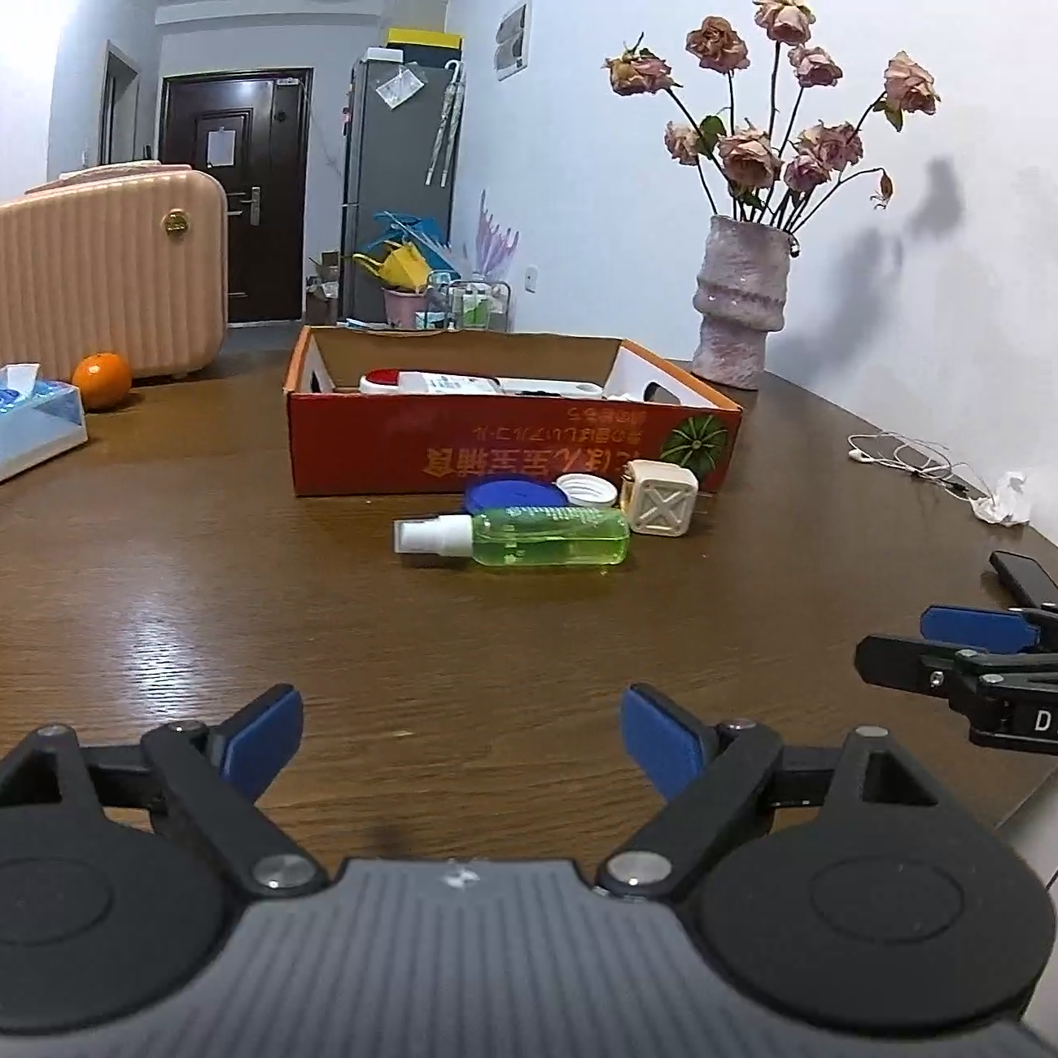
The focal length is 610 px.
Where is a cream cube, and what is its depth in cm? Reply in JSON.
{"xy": [659, 496], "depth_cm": 37.0}
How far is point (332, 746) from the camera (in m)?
0.221
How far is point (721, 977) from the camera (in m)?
0.042
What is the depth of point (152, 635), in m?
0.262
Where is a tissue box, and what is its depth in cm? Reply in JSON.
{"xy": [12, 420], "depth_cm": 37.7}
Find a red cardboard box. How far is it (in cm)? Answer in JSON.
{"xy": [509, 456], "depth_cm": 40.2}
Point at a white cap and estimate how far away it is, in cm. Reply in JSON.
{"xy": [583, 487], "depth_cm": 40.0}
